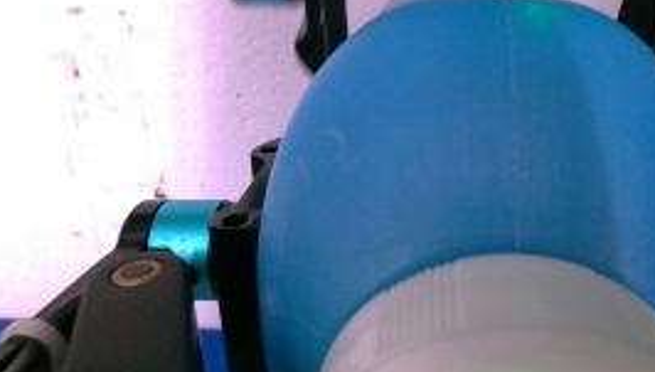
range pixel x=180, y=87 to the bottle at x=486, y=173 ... 24.6 cm
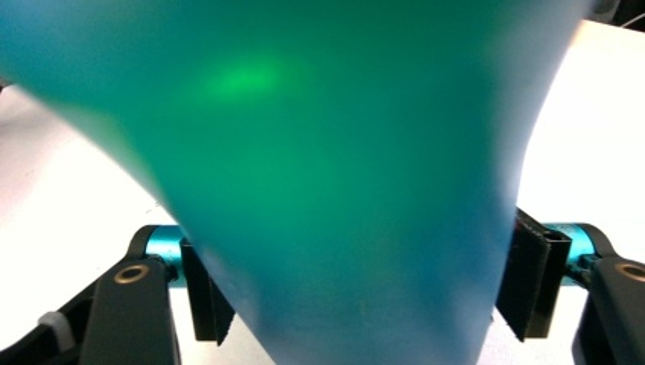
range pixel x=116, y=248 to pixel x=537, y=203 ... 25.6 cm
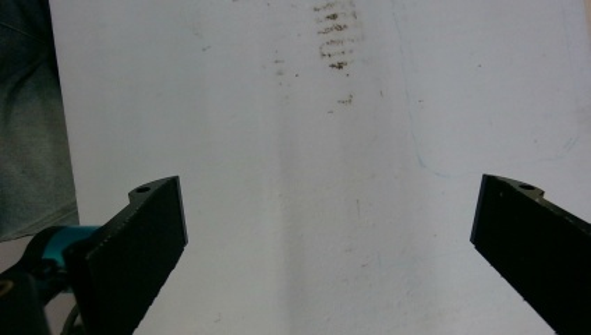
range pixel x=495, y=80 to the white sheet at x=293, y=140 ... 20.9 cm
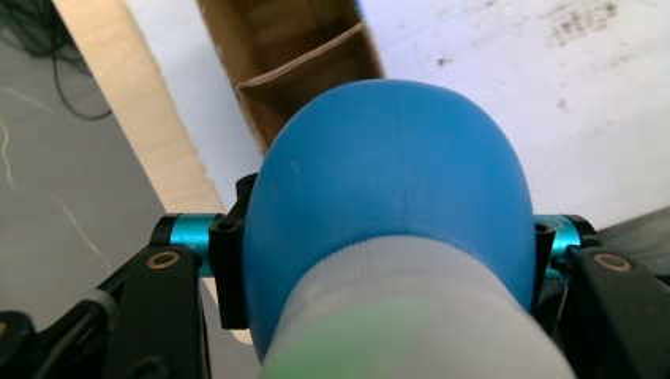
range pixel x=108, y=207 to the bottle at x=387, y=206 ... 135.4 cm
